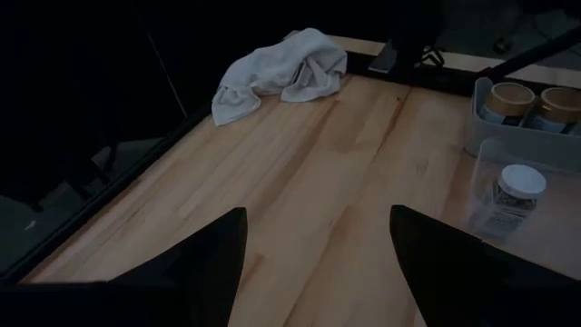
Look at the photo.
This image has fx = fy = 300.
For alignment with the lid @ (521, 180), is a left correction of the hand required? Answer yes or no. no
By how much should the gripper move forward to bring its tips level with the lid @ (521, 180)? About 226mm.
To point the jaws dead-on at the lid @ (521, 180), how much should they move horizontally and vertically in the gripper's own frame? 263mm to the right and 79mm down.
